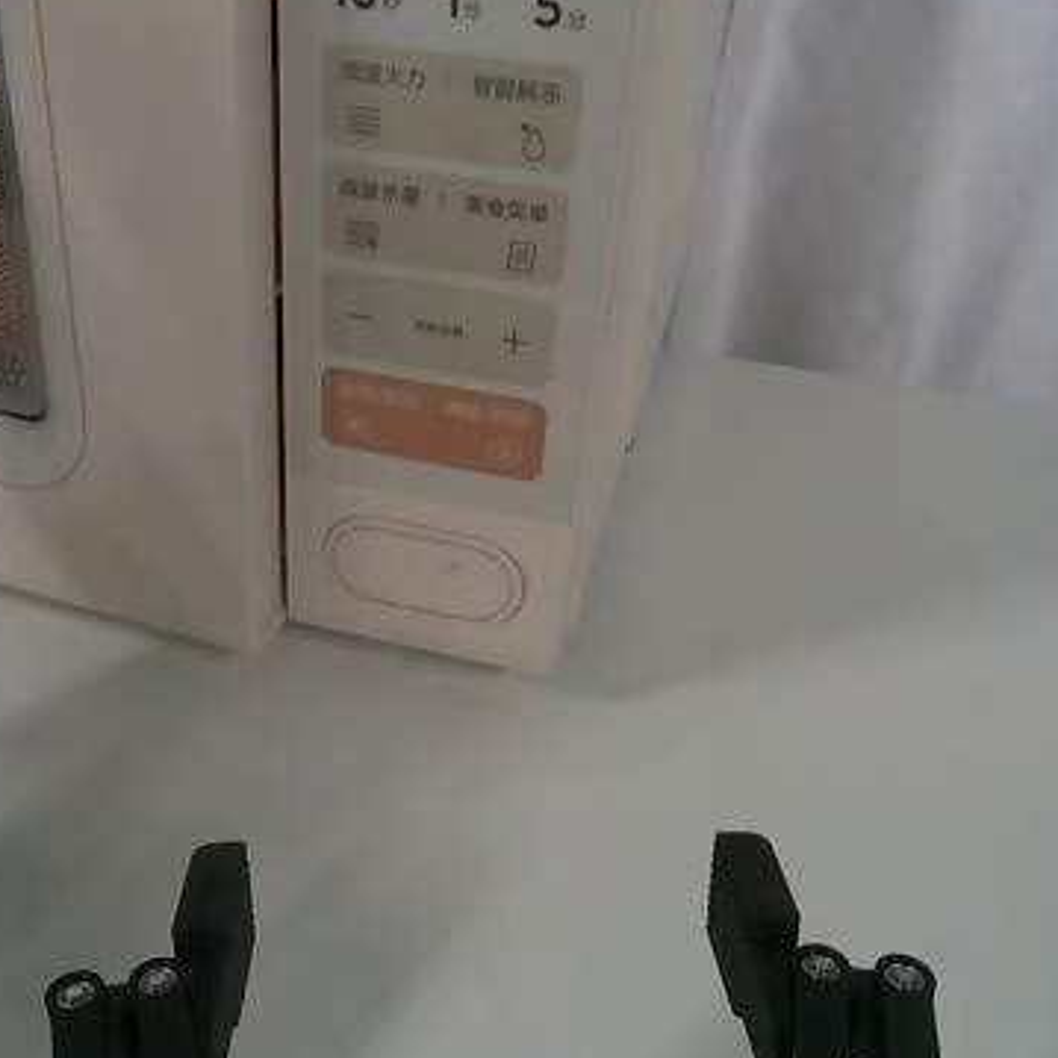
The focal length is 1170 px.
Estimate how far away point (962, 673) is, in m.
0.36
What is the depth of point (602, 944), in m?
0.27
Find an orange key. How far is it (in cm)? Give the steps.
Pixel: (428, 425)
Endpoints: (321, 402), (544, 444)
Size in pixels = sqrt((544 - 321)^2 + (444 - 402)^2) = 227 px
Real size: about 5.8 cm
Distance from the camera = focal length * real size / size in pixels = 1170 * 5.8 / 227 = 29.9 cm
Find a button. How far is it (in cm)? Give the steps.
Pixel: (434, 573)
Endpoints: (326, 551), (523, 590)
Size in pixels = sqrt((523 - 326)^2 + (590 - 551)^2) = 201 px
Real size: about 5.6 cm
Distance from the camera = focal length * real size / size in pixels = 1170 * 5.6 / 201 = 32.6 cm
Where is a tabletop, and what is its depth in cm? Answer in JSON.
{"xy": [1018, 661], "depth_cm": 36.7}
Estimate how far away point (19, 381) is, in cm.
33.5
